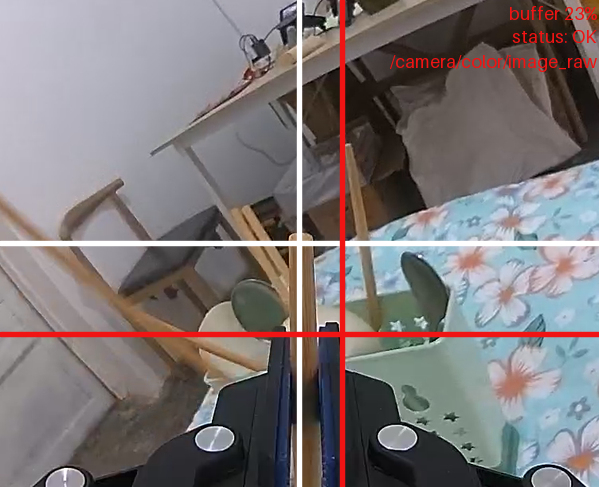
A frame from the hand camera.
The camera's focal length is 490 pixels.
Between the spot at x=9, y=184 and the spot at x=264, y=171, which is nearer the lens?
the spot at x=9, y=184
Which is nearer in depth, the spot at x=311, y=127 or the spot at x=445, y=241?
the spot at x=445, y=241
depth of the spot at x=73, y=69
1.74 meters
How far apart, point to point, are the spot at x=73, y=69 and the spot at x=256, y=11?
1.05 meters
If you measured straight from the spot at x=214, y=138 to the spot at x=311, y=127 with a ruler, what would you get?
0.55 meters
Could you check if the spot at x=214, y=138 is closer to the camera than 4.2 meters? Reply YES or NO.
YES
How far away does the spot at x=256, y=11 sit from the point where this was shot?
2.35 meters
